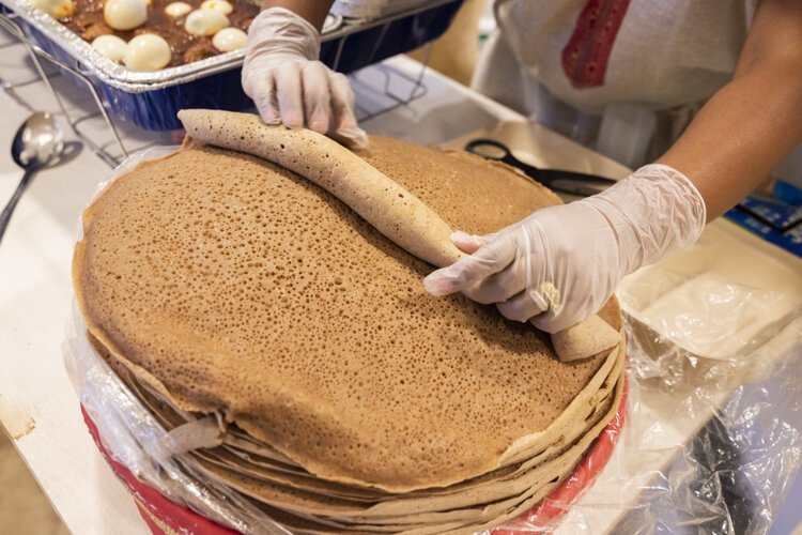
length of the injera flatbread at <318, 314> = 33.6 cm.
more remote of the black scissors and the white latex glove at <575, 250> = The black scissors.
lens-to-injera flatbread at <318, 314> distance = 51.5 cm.
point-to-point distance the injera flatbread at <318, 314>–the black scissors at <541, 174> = 41.0 cm.
